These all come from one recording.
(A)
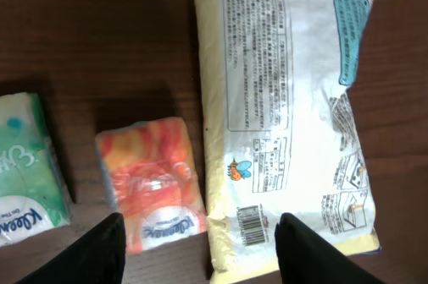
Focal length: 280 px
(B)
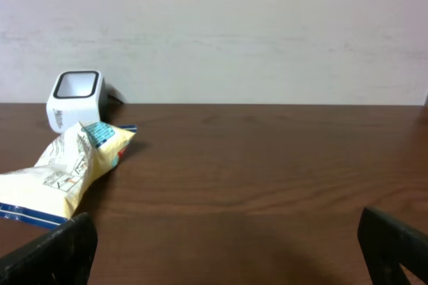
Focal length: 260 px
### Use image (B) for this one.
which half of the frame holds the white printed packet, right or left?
left

